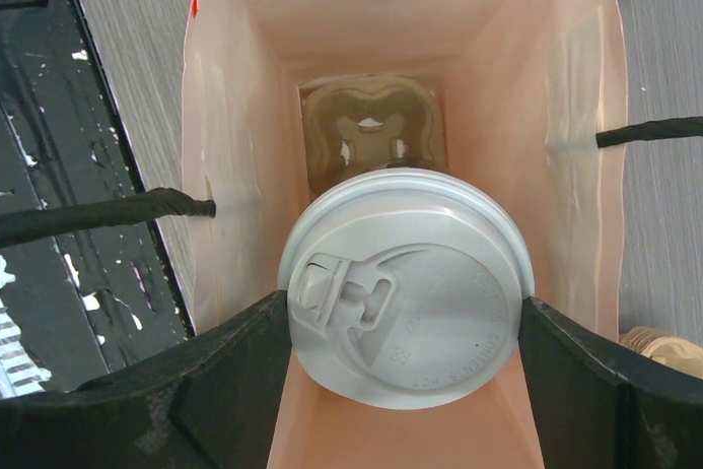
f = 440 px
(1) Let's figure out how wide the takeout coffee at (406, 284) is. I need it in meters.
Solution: 0.079m.
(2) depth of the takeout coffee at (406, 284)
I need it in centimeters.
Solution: 13.8cm.
